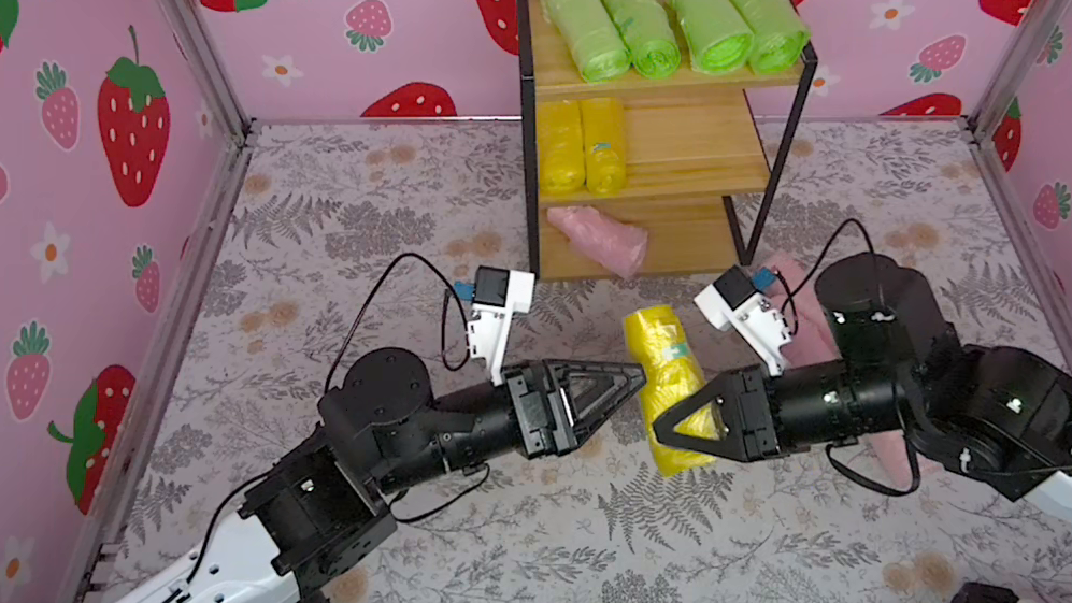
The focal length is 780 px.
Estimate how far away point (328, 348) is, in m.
0.991
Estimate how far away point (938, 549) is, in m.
0.833
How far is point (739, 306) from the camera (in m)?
0.616
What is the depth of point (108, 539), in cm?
86.6
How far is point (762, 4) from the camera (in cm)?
80.1
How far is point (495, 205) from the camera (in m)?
1.135
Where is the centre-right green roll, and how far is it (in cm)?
(774, 33), 77.2 cm
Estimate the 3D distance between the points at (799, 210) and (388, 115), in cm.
64.7
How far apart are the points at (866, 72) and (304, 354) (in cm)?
90.4
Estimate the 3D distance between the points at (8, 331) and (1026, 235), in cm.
129.2
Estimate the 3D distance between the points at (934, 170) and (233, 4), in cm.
104.6
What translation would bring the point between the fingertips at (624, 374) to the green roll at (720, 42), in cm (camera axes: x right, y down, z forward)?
10.7, -29.8, 14.9
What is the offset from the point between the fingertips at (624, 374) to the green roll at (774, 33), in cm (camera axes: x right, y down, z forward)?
15.8, -30.4, 13.9
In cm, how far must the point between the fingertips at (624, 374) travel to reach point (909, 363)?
21.8
